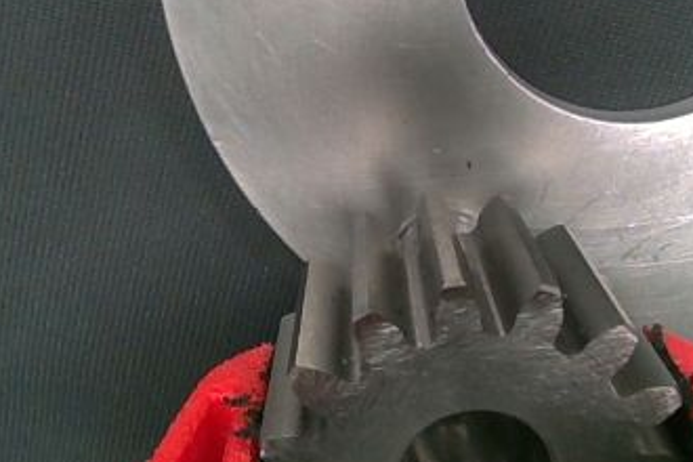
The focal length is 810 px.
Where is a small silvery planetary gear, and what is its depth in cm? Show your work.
Pixel: (469, 404)
Edges: (265, 422), (662, 422)
Size in the image = 662 - 265 = 397 px
Actual size ≈ 3.8 cm
Depth = focal length * actual size / size in the image = 810 * 3.8 / 397 = 7.8 cm
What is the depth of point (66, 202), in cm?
13.4
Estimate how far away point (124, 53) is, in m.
0.125
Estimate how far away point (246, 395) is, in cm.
8.1
